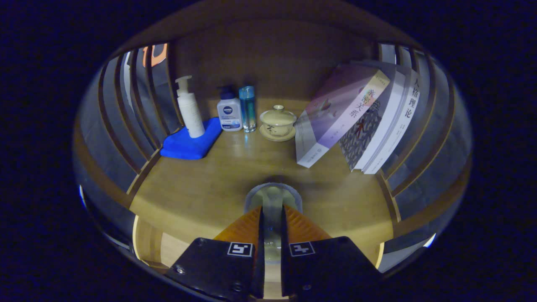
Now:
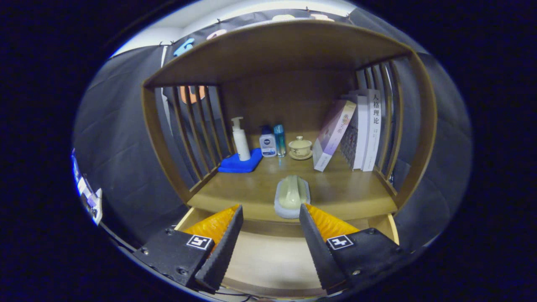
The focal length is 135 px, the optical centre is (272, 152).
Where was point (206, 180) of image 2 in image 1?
[146, 173]
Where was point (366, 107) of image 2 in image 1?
[401, 90]
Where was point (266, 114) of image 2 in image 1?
[230, 70]
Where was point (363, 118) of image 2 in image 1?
[394, 103]
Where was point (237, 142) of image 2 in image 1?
[184, 112]
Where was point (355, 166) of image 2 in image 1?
[357, 166]
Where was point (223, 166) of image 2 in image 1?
[167, 148]
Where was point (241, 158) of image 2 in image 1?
[191, 134]
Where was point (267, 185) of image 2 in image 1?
[220, 188]
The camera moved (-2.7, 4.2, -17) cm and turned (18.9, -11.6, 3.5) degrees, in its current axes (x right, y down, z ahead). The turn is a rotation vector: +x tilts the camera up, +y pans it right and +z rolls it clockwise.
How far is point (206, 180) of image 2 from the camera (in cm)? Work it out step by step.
Same point in image 1: (146, 173)
Lens distortion: too large to triangulate
Depth ≈ 39.9 cm
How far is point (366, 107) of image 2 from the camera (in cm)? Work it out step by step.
Same point in image 1: (401, 90)
Lens distortion: too large to triangulate
Depth ≈ 26.7 cm
